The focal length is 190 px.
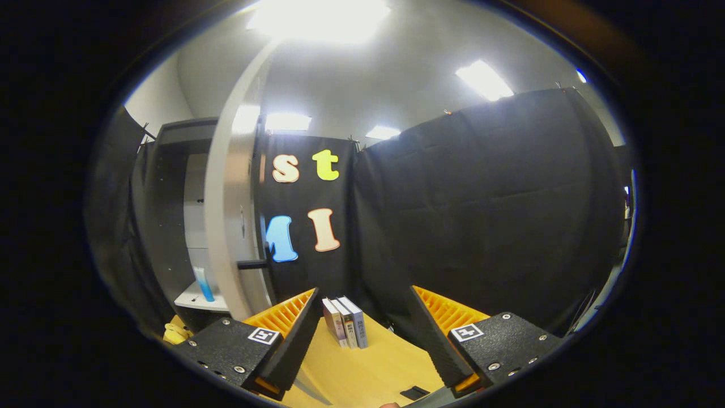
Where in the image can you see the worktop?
[369,373]

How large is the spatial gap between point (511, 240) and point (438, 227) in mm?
378

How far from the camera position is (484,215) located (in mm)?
696

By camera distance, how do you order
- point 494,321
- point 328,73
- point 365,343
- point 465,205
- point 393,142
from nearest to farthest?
point 494,321 → point 365,343 → point 465,205 → point 393,142 → point 328,73

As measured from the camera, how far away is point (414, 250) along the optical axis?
978 millimetres

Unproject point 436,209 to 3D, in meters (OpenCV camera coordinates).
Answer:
(0.349, -0.009, 0.885)

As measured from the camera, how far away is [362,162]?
1.363 metres

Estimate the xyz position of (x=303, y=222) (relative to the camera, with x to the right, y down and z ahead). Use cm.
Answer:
(-42.3, 8.3, 117.6)

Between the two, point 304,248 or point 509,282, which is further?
point 304,248

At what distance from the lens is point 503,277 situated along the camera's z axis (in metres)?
0.595

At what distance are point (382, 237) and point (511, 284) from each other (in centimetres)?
82.9

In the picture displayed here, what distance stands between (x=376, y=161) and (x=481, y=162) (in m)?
0.721

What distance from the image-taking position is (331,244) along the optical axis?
3.983 feet

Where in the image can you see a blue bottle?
(204, 284)

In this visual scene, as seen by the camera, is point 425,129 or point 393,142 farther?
point 393,142

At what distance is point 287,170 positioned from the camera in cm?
120.9

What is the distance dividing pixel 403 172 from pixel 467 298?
86.9cm

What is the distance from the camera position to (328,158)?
137.0 centimetres

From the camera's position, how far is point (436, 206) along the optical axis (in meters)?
0.888
